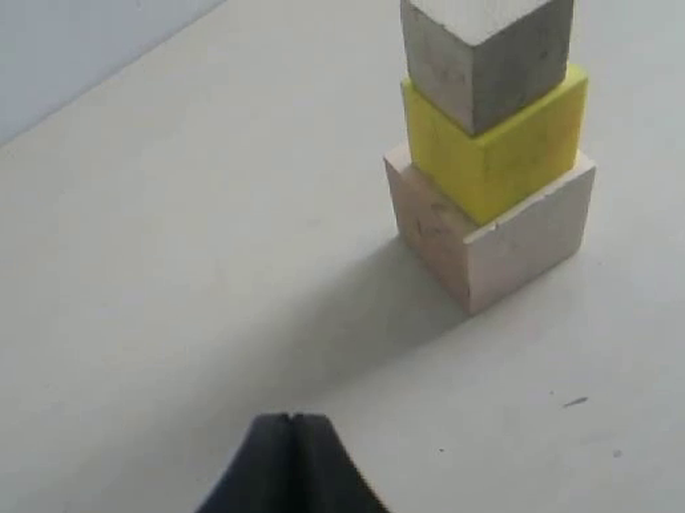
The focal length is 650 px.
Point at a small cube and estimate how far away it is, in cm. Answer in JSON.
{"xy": [483, 56], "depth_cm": 25.7}
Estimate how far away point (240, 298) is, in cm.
45.4
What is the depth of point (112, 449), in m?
0.42
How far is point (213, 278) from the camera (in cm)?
46.9
